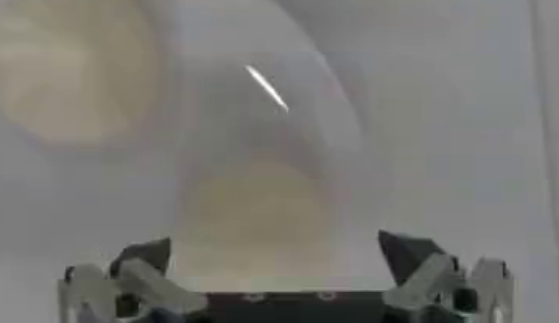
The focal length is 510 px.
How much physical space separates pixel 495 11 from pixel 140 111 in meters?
0.258

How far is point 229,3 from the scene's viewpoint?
253mm

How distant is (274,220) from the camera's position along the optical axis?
27.4 centimetres

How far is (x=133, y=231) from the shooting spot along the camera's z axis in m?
0.250

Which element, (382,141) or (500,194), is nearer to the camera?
(382,141)

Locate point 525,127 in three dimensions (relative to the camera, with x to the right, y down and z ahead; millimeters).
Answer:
(170, -24, 359)

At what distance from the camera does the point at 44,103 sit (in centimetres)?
23.3

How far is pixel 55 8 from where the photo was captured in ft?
0.746

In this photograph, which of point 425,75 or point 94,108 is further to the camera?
point 425,75

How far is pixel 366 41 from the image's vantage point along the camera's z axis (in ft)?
1.026

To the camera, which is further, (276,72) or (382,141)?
(382,141)

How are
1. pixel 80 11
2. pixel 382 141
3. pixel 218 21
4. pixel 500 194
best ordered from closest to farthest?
1. pixel 80 11
2. pixel 218 21
3. pixel 382 141
4. pixel 500 194

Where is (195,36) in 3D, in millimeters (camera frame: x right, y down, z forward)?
(-43, -63, 254)

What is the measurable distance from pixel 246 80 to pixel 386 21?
0.365 ft

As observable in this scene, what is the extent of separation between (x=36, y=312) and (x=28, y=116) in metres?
0.091

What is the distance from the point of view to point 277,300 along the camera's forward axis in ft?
0.435

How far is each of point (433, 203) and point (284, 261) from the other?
0.359 feet

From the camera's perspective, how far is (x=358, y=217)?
11.48 inches

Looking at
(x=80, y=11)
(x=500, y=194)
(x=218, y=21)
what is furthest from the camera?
(x=500, y=194)

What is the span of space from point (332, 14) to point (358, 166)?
0.092 meters

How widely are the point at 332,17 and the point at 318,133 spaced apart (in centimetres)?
7.6

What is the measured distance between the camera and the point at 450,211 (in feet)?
1.081

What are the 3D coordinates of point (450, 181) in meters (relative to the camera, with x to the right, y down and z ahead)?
(0.109, 0.012, 0.331)
